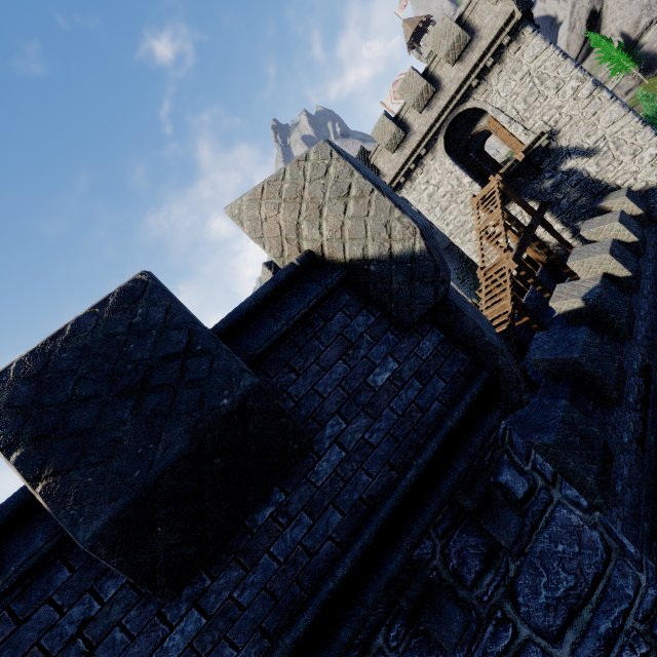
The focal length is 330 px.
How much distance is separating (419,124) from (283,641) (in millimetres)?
23184

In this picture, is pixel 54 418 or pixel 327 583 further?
pixel 327 583

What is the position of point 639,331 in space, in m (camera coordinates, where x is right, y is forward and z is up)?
(10.63, 11.24, -0.09)

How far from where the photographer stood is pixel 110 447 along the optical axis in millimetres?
2043

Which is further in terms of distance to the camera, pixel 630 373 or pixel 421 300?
pixel 630 373

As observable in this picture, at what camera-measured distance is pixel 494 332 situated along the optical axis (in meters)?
3.55

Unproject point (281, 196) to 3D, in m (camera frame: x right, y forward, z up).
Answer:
(-0.46, 3.25, 1.30)

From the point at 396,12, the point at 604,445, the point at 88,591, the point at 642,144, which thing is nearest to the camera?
the point at 88,591

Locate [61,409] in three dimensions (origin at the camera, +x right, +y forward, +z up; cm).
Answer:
(-167, 205, -50)

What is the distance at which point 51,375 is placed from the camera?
2094 mm

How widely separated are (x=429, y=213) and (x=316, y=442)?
22.1 m

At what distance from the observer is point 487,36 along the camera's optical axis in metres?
16.5

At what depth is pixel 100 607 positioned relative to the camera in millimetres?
2227

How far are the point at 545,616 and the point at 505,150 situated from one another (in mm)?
90709

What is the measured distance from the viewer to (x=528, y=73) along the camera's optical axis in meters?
16.7

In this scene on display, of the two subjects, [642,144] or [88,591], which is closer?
[88,591]

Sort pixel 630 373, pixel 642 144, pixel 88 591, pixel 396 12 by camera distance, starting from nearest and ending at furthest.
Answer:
pixel 88 591, pixel 630 373, pixel 642 144, pixel 396 12

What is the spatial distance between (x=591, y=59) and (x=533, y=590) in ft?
313

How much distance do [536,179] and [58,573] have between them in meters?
23.3

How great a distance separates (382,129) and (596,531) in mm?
22069

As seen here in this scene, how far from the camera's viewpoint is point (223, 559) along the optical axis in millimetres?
2428

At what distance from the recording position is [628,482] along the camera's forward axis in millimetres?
7883

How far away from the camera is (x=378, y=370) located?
3.05m
